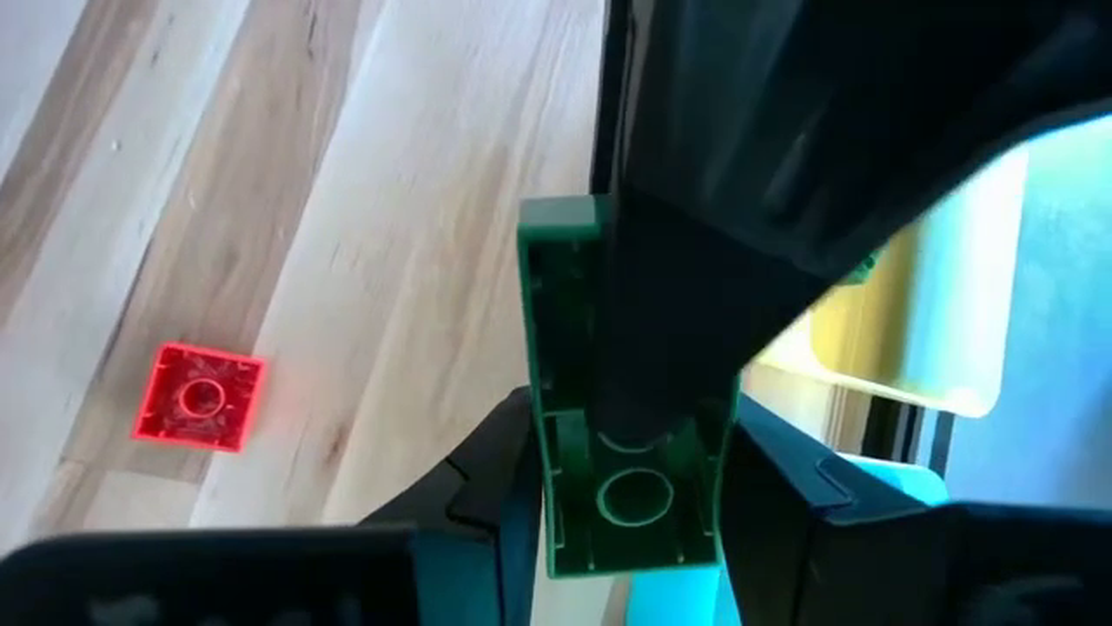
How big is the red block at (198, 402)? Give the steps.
Physical size ≈ 3.3 cm
Edge pixels: (189, 446), (209, 350)
Apparent size = √((209 - 189)² + (446 - 350)²) = 98 px
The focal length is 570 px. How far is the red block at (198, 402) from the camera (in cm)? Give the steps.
Depth = focal length × physical size / apparent size = 570 × 3.3 / 98 = 19.2 cm
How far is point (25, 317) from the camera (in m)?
0.190
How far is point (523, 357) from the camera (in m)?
0.258
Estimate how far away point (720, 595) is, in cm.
21.1
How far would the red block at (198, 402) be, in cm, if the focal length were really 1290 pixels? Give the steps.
Depth = focal length × physical size / apparent size = 1290 × 3.3 / 98 = 43.4 cm
